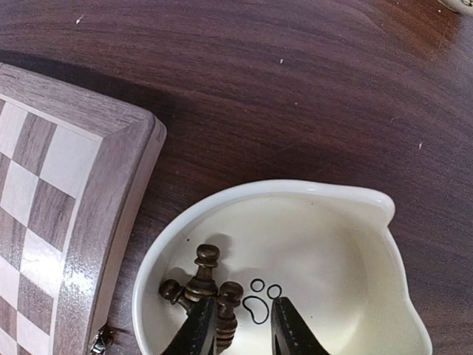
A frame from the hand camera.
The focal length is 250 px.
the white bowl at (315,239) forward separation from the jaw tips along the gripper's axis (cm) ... 4
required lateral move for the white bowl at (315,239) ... right
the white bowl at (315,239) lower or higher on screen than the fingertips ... higher
